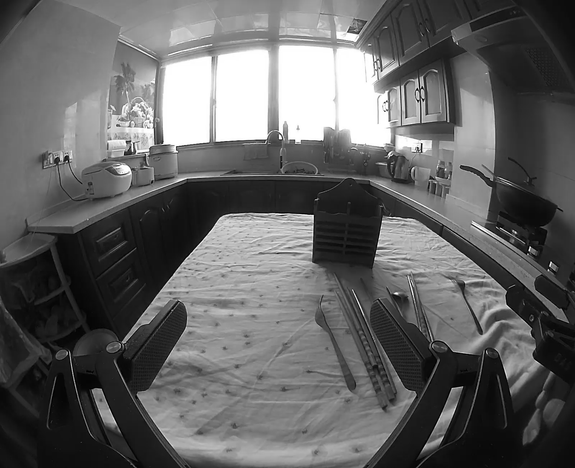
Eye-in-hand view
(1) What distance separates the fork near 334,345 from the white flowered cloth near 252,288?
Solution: They're about 18.8cm apart.
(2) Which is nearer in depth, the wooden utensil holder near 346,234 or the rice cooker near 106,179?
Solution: The wooden utensil holder, it seems.
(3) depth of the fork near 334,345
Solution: It's roughly 26.8cm from the lens.
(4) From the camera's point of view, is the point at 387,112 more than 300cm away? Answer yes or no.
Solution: No.
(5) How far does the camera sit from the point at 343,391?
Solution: Depth: 20.0cm.
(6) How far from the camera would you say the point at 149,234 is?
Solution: Its depth is about 118.7cm.
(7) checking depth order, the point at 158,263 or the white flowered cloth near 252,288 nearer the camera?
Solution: The white flowered cloth near 252,288, it seems.
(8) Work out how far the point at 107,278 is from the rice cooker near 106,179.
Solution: Close to 58.0cm.
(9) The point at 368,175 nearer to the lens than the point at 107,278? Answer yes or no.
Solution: No.
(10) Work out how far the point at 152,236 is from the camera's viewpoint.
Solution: Its depth is about 122.4cm.
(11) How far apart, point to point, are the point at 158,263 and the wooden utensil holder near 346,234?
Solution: approx 125.7cm
